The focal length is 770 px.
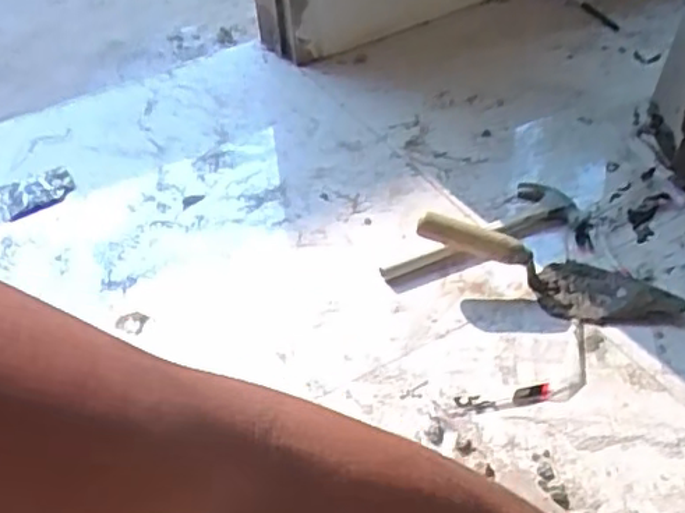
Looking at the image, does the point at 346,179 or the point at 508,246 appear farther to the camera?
the point at 346,179

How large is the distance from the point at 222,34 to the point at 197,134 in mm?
488

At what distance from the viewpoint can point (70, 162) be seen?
1170mm

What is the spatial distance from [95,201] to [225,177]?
0.193m

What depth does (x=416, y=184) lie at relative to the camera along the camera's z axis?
3.629ft

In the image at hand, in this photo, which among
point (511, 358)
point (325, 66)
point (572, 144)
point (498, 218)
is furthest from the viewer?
point (325, 66)

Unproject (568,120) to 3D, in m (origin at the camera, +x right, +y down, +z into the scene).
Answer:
(0.346, -0.208, 1.193)

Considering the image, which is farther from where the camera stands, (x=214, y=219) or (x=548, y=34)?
(x=548, y=34)

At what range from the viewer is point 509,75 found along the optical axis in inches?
50.75

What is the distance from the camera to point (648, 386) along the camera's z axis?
833 mm

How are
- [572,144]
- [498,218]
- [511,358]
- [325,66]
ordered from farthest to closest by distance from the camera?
[325,66], [572,144], [498,218], [511,358]

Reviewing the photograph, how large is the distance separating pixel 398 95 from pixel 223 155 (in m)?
0.304

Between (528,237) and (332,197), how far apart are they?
0.909 ft

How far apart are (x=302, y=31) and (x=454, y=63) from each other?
27.5 centimetres

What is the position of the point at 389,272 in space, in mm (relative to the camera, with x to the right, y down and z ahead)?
(59, 20, 973)

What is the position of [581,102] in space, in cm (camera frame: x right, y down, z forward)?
(37.6, -24.3, 122.8)

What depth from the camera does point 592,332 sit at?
2.913 ft

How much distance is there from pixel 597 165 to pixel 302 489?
0.938 metres

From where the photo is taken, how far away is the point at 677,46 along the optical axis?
113.5 centimetres

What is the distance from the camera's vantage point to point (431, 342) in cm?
89.7

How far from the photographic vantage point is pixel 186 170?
1.160 metres

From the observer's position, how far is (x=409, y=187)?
1.105 metres

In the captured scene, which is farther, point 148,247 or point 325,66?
point 325,66
